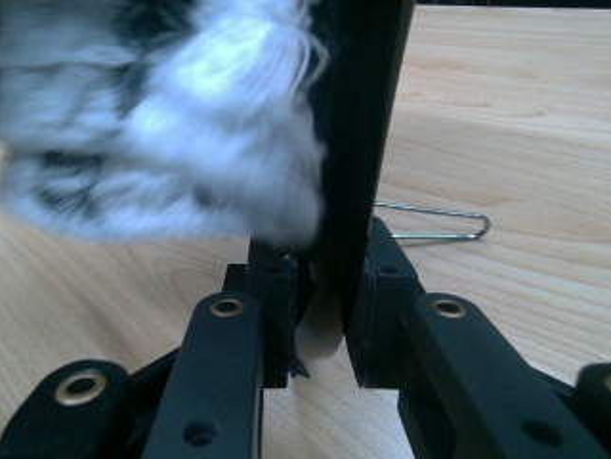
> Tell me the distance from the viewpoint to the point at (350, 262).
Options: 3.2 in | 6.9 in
3.2 in
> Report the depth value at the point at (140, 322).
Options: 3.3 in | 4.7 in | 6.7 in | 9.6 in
6.7 in
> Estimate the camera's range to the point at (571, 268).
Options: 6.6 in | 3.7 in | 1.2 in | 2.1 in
6.6 in
